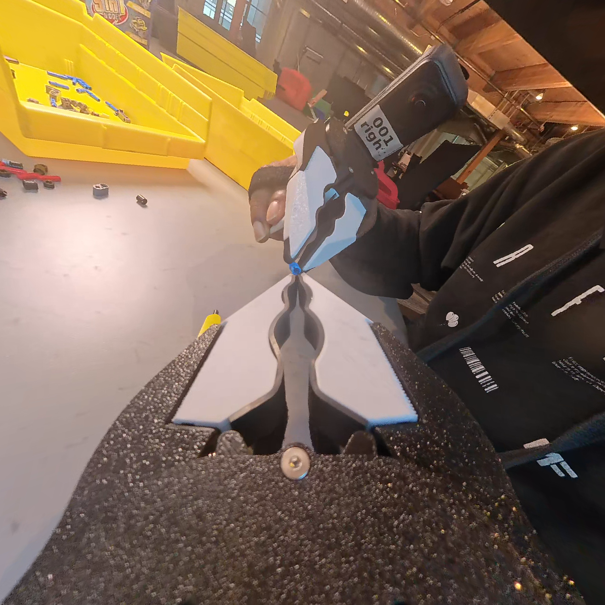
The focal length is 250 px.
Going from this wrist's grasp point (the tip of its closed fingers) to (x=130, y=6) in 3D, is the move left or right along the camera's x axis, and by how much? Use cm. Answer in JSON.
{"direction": "left", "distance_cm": 30.5}

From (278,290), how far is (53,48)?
0.59 meters

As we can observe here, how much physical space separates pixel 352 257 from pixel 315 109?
354.9 cm

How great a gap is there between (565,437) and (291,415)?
175mm

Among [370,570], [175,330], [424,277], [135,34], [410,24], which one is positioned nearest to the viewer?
[370,570]

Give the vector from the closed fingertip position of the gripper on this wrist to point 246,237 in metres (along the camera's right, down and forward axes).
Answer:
(-0.075, -0.072, 0.185)

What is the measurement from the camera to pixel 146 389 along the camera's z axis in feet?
0.24

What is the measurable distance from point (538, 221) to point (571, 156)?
8.2cm

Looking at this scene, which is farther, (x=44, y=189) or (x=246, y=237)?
(x=246, y=237)

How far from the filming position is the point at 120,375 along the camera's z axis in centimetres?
15.4

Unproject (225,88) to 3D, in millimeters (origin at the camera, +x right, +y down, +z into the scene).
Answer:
(-162, -452, 535)

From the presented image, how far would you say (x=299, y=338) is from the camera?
252mm

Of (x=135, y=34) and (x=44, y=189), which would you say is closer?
(x=44, y=189)

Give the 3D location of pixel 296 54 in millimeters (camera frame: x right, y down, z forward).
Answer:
(-105, -4040, 4143)

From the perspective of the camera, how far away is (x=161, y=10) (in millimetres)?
700

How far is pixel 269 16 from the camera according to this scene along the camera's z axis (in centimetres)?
388.7

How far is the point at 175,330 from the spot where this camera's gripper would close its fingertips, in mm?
110

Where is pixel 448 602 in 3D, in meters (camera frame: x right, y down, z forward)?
(0.021, 0.043, 0.037)

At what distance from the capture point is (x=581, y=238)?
0.22 m

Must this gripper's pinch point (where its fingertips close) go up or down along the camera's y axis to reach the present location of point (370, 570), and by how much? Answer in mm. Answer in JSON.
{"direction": "down", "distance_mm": 56}

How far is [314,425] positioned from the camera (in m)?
0.19

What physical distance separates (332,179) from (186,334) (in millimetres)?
162

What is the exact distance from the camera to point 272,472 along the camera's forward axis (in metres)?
0.05

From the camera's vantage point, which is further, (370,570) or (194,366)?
(194,366)

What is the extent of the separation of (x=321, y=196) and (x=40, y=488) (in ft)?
0.68

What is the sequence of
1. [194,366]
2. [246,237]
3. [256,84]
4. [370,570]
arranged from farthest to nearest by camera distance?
1. [256,84]
2. [246,237]
3. [194,366]
4. [370,570]

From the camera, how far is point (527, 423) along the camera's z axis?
0.18m
